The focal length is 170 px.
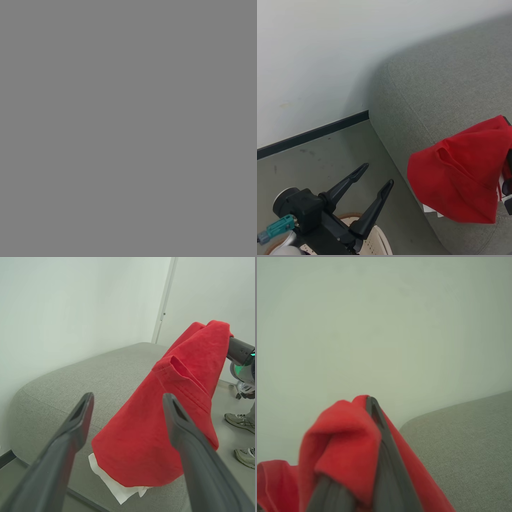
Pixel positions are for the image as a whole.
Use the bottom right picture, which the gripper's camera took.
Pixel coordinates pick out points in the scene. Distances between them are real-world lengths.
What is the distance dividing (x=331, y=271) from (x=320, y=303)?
8.8 centimetres

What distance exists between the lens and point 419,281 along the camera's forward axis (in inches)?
19.52

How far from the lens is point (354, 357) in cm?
55.7

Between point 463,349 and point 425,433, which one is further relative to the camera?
point 463,349

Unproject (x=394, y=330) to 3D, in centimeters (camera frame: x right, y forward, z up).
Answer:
(3.0, 53.4, 16.3)

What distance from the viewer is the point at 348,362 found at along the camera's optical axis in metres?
0.562

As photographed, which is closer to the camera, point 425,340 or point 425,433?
point 425,433

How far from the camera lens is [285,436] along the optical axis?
2.106ft

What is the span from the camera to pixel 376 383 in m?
0.583

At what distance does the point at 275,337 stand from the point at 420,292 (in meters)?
0.456

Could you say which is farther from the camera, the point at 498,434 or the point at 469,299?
the point at 469,299

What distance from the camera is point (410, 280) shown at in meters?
0.494

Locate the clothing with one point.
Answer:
[344, 448]

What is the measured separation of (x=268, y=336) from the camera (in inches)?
20.84

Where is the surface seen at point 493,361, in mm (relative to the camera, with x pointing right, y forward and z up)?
(341, 564, 70)

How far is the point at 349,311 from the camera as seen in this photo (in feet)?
1.695

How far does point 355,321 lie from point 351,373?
159 millimetres

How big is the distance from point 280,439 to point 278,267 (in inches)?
22.77
